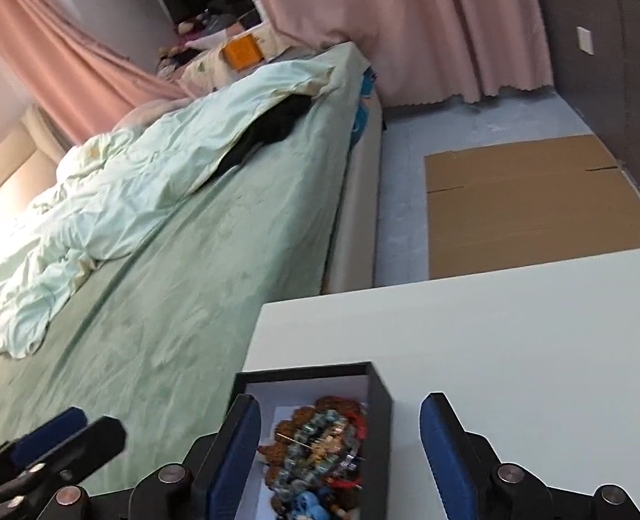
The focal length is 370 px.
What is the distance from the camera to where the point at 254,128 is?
2.401 ft

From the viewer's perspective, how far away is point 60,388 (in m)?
0.47

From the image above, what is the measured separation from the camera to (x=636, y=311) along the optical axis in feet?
0.68

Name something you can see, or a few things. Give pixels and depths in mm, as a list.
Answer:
- box (376, 466): 194 mm
- jewelry (318, 454): 213 mm
- counter (542, 364): 222 mm

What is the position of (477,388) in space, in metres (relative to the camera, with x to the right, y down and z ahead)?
(0.112, 0.090, 0.234)

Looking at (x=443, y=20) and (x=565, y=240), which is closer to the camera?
(x=565, y=240)

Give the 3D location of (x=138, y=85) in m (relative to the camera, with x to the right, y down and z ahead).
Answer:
(-0.946, -0.946, 1.618)

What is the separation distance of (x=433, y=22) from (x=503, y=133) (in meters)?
0.54

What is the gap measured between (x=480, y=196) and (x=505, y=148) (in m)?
0.30

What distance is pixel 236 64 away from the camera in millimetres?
1316

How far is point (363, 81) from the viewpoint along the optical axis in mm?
1239

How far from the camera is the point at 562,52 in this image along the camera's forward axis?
107.2 centimetres

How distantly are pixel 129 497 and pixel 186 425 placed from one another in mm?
297

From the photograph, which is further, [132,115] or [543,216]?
[132,115]

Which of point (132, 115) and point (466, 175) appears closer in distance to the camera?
point (466, 175)

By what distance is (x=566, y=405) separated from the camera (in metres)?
0.19

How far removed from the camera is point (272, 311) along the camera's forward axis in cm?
38.1

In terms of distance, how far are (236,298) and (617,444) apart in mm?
403
